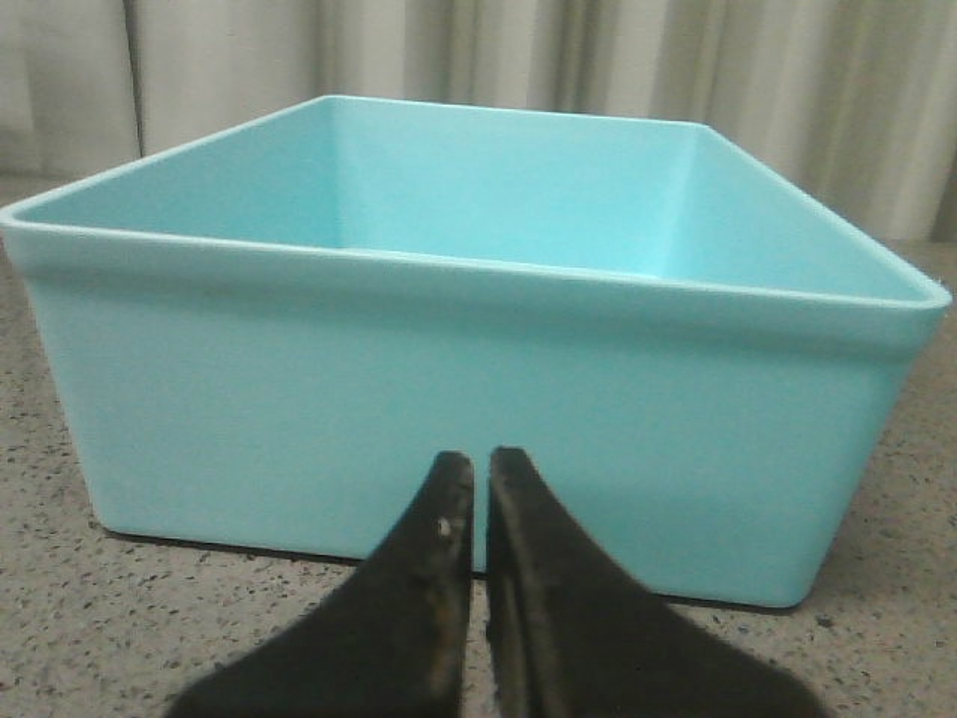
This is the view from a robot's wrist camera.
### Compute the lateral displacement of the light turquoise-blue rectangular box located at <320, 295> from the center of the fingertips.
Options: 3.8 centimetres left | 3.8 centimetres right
3.8 centimetres left

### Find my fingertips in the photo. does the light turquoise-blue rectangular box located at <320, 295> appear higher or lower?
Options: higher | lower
higher

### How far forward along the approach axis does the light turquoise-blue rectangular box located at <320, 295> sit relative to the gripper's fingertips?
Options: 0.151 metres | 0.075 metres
0.075 metres

